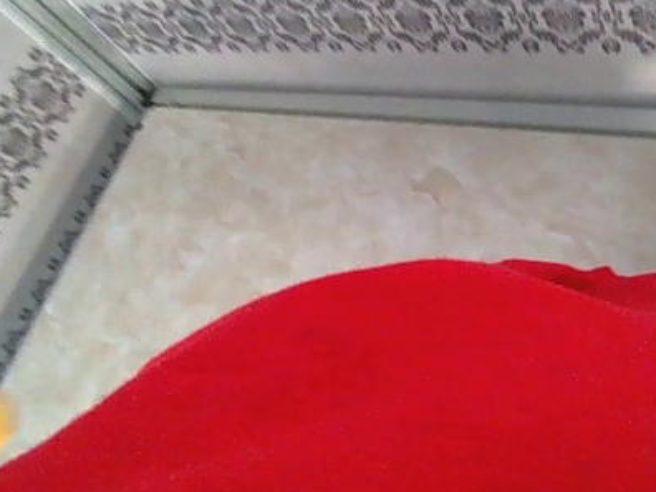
Operator: Tell me how far into the scene point (375, 9) sits, measured from the camera. Tell me briefly.
Robot: From the lens, point (375, 9) is about 50.9 cm away.
Operator: Tell me how far into the scene point (519, 156) sits, measured from the camera. Tell me briefly.
Robot: From the lens, point (519, 156) is about 48.6 cm away.
Operator: Tell me how far into the scene point (241, 17) sits, measured from the camera. Tell me briefly.
Robot: From the lens, point (241, 17) is about 59.3 cm away.
Operator: Tell me how far into the scene point (186, 101) sits, measured from the camera. Tell me briefly.
Robot: From the lens, point (186, 101) is about 73.0 cm away.
